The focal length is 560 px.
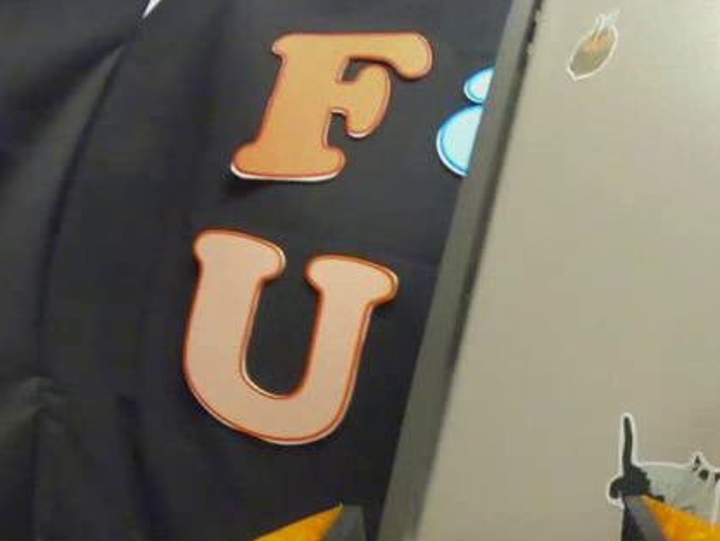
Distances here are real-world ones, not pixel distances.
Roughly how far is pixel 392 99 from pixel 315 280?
1.062 ft

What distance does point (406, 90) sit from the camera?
78.7 cm

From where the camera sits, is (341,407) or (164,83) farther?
(164,83)

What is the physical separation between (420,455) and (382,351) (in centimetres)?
41.9

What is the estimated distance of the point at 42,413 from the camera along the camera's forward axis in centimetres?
74.8

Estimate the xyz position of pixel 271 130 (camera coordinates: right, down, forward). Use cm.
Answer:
(-14.1, -23.7, 81.2)

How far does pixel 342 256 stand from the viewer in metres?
0.74

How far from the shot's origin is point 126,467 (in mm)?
803

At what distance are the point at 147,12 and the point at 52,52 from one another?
279mm

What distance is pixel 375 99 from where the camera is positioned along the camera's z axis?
0.79 meters

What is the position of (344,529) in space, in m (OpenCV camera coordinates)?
(-0.008, 0.076, 0.131)

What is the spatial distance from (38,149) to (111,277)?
262 millimetres

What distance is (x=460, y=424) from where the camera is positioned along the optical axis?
27.7 centimetres

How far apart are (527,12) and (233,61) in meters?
0.67

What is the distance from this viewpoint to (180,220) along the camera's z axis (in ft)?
2.73

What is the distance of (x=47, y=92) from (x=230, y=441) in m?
0.67

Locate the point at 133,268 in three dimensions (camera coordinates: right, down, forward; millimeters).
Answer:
(-363, -1, 828)

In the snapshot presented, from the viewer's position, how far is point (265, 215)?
789 millimetres

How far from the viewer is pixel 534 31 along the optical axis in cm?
32.6
